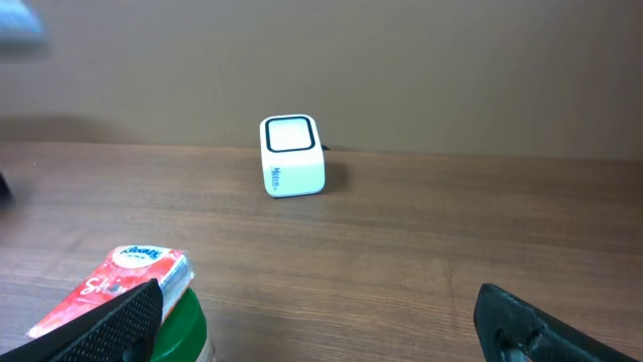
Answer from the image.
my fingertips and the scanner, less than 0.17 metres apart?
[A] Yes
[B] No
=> B
